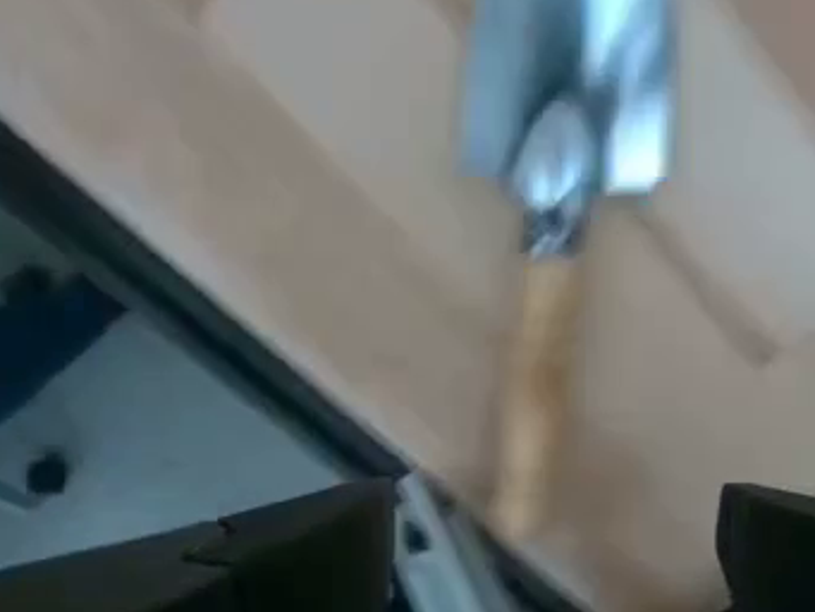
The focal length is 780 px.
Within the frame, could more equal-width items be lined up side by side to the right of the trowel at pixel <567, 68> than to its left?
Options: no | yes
no
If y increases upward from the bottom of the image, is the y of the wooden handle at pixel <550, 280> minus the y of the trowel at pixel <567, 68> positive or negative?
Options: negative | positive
negative
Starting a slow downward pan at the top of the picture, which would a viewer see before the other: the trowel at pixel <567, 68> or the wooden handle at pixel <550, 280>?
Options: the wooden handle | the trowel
the trowel
